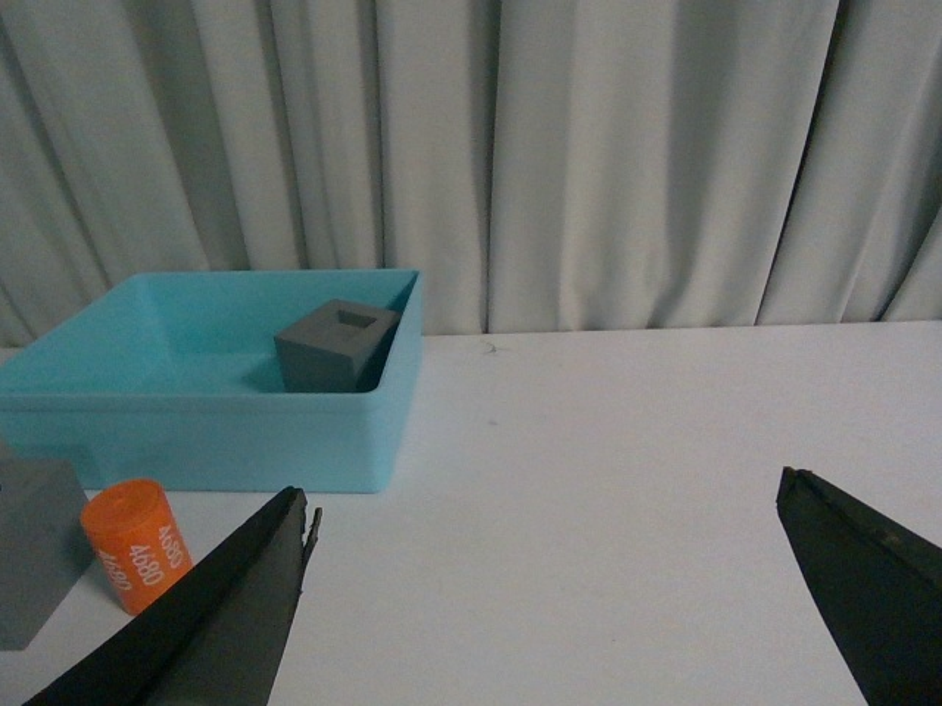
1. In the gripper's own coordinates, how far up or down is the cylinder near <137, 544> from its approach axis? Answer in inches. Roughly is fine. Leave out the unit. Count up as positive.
-8
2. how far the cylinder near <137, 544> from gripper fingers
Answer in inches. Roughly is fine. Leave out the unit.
13
